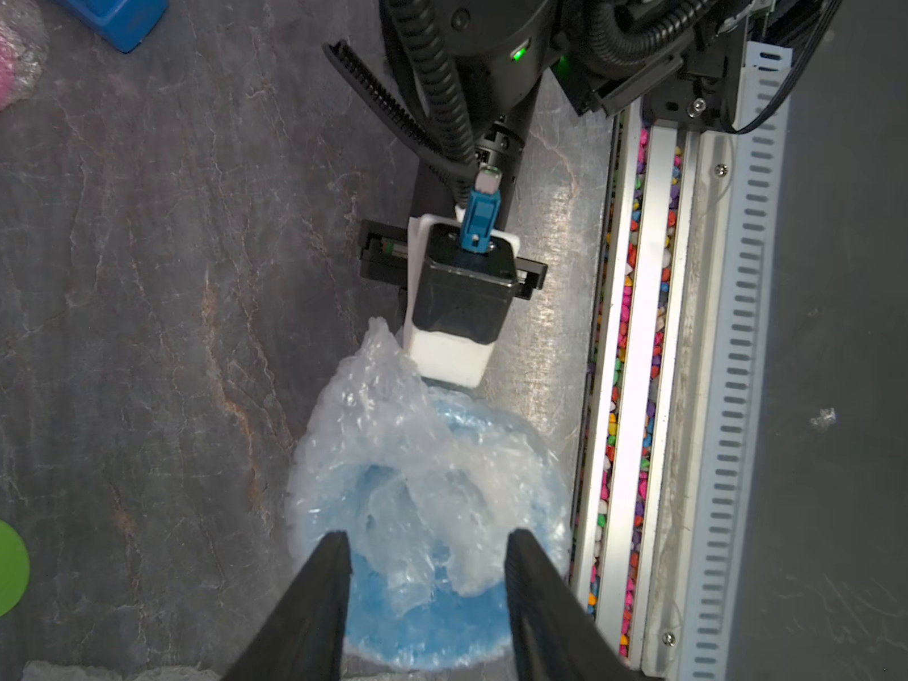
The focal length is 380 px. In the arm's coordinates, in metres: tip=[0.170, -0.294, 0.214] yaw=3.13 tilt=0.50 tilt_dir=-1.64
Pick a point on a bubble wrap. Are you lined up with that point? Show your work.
Bubble wrap: at (387, 431)
Going straight down, the gripper lands at: (410, 415)
Gap right in the picture: about -0.009 m
Gap up in the picture: about 0.023 m (measured parallel to the ground, though from here the point appears below the landing spot)
Picture right, in the arm's axes = (cos(yaw), sin(yaw)) = (cos(3.13), sin(3.13)) = (-1.000, 0.012)
Picture up, in the arm's axes = (-sin(yaw), cos(yaw)) = (-0.012, -1.000)
Move = gap right * picture right + gap up * picture up = -0.009 * (-1.000, 0.012) + 0.023 * (-0.012, -1.000) = (0.009, -0.023) m
New position = tip + move = (0.170, -0.294) + (0.009, -0.023) = (0.179, -0.317) m
Distance to move = sqrt(0.009^2 + (-0.023)^2) = 0.025 m
Lined up (within 0.02 m)? 0.025 >= 0.02, so no
